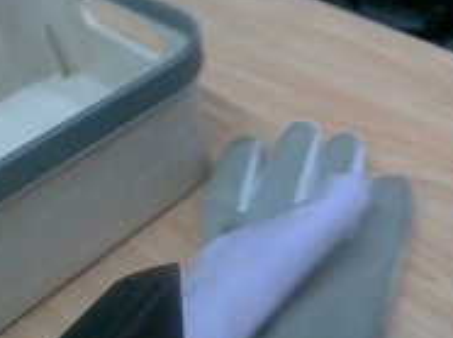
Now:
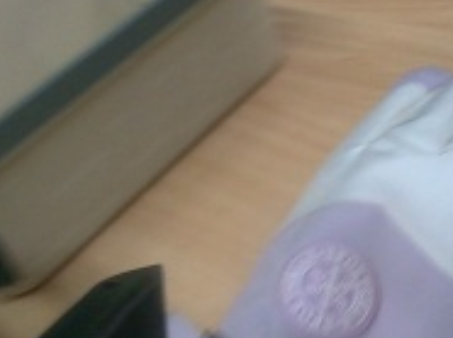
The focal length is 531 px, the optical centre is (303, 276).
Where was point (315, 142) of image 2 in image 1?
hidden
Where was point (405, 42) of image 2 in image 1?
hidden
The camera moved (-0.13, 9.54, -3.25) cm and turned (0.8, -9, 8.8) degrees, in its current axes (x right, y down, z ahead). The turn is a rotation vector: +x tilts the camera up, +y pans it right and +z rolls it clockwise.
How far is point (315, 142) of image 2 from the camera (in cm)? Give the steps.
In image 1: hidden, so can't triangulate
Depth: about 30.9 cm
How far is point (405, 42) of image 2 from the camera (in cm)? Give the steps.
In image 1: hidden, so can't triangulate
Depth: about 34.4 cm
